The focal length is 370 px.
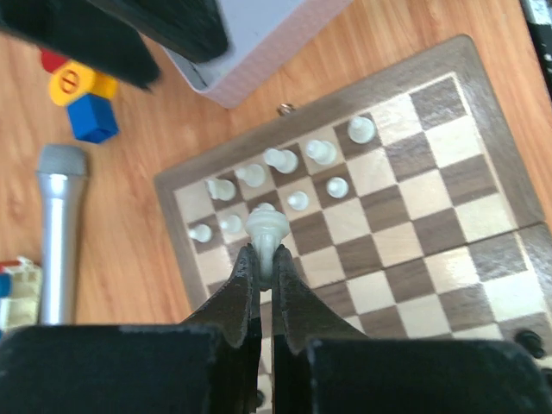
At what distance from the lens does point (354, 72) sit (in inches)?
12.51

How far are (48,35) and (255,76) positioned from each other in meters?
0.196

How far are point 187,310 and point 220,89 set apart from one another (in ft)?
0.711

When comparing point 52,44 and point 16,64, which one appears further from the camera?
point 16,64

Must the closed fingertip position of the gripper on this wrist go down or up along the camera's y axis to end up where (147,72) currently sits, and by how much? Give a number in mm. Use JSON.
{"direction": "up", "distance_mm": 84}

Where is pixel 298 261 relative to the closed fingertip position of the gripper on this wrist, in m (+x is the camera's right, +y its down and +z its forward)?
(0.022, 0.026, 0.160)

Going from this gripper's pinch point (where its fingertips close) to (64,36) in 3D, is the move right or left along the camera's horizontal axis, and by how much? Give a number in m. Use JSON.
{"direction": "left", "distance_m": 0.087}

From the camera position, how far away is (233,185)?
1.071 ft

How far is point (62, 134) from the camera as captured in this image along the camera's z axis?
1.395 feet

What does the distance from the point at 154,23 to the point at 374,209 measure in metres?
0.219

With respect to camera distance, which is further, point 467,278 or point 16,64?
point 16,64

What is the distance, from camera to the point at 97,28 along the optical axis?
0.537 feet

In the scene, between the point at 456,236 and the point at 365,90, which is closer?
the point at 456,236

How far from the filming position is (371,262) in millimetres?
290

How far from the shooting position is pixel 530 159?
277mm

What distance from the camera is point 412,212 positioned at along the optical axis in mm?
280

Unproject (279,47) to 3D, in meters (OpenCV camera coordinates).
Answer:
(0.002, -0.133, 0.312)

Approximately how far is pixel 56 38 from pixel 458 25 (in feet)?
0.921

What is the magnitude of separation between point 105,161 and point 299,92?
226mm

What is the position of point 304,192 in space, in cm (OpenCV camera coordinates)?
(2.4, -1.2, 30.8)

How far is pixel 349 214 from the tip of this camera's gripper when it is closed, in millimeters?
159

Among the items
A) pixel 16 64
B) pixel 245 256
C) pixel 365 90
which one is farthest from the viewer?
pixel 16 64

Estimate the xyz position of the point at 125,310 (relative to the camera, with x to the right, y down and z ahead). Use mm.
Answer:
(-163, 112, 399)

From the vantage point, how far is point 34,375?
31 mm

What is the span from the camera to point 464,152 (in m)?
0.268

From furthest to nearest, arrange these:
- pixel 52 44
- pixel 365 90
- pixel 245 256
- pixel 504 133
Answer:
pixel 365 90, pixel 504 133, pixel 52 44, pixel 245 256

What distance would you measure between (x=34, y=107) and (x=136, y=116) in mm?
152
